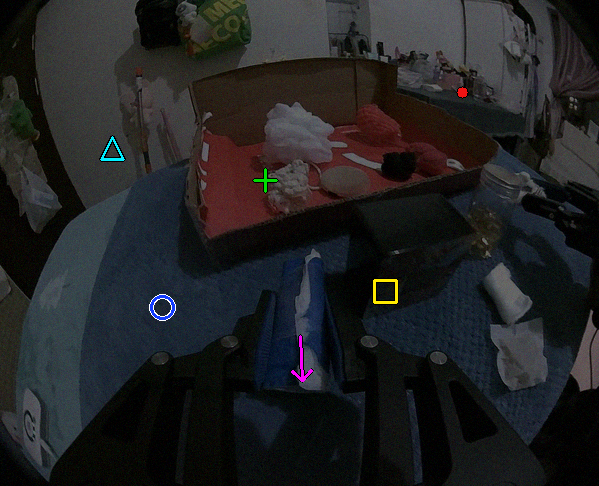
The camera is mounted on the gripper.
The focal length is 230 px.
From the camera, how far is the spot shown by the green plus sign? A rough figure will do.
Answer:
About 0.27m
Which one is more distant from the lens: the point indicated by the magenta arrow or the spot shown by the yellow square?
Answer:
The spot shown by the yellow square
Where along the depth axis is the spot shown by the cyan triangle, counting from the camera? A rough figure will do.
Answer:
About 0.91m
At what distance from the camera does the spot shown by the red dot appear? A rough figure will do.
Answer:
About 0.95m
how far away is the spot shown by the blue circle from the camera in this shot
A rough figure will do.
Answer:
About 0.16m
